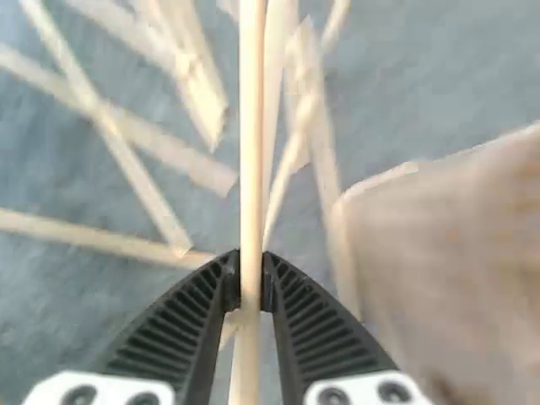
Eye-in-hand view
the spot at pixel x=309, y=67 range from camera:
26.5 centimeters
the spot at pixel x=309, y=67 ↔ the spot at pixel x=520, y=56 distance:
16.2 centimeters
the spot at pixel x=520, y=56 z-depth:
28.5 centimeters
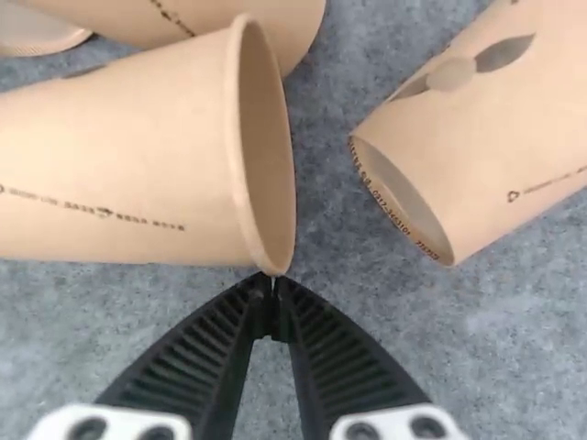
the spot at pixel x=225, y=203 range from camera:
8.8 centimeters
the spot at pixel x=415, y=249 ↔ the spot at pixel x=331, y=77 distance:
7.9 centimeters
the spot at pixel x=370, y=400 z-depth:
8.2 centimeters
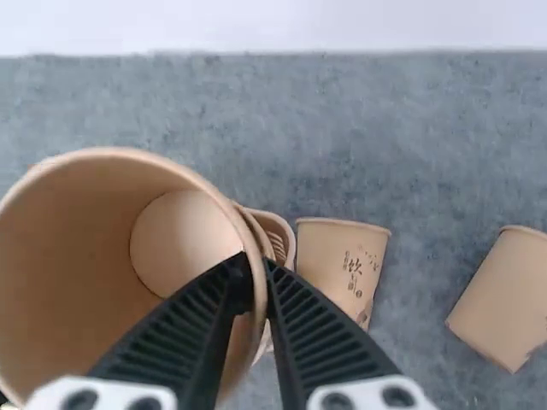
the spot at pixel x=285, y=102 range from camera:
39.3 centimeters
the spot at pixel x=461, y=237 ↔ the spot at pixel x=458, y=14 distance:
22.4 centimeters
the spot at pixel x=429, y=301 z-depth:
31.3 centimeters
